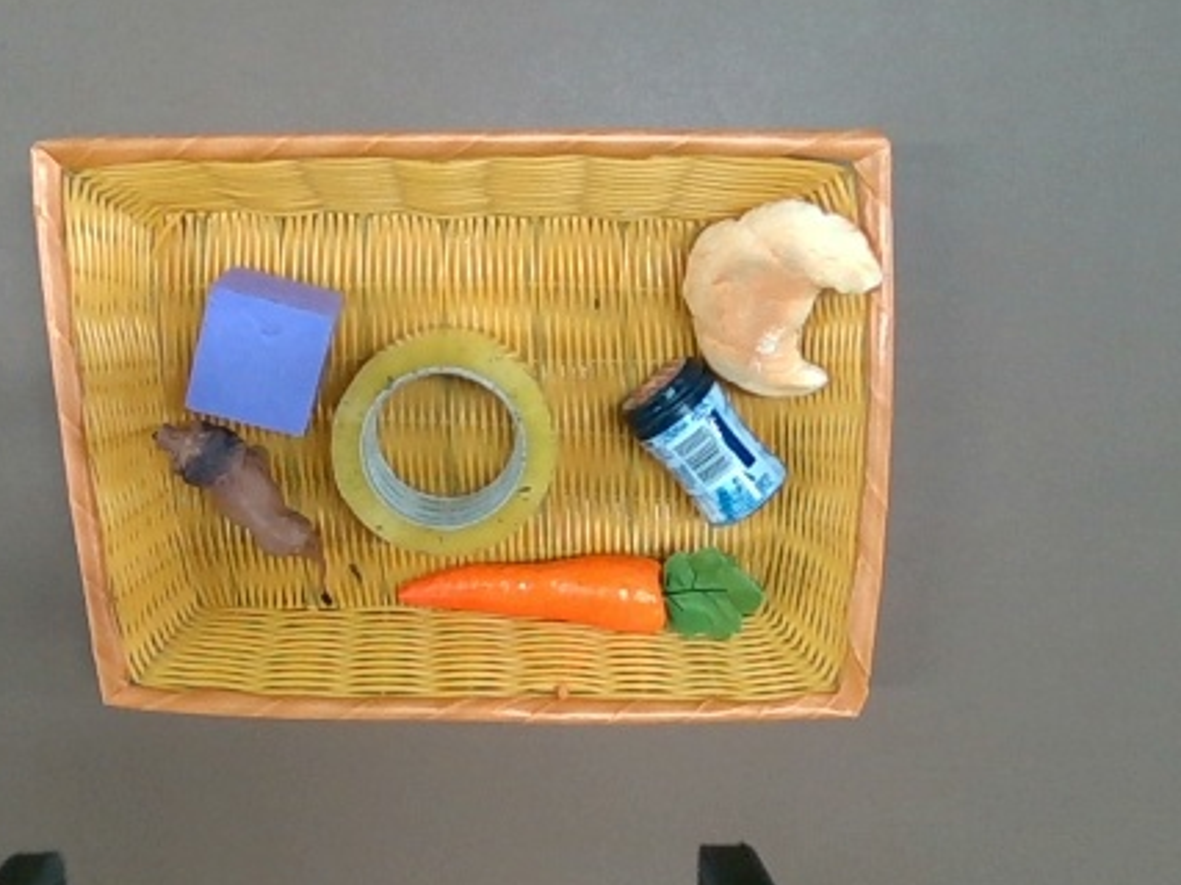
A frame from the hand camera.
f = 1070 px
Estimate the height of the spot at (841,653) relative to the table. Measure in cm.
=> 4.8 cm
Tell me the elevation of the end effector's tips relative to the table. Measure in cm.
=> 41.6 cm
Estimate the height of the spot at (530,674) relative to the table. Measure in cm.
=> 4.1 cm
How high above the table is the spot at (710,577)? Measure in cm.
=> 3.5 cm
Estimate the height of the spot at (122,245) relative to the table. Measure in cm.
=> 3.2 cm
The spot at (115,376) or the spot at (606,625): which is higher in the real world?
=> the spot at (115,376)
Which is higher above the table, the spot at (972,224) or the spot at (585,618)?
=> the spot at (585,618)
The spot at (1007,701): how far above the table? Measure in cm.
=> 0.0 cm
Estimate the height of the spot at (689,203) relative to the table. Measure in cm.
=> 2.0 cm
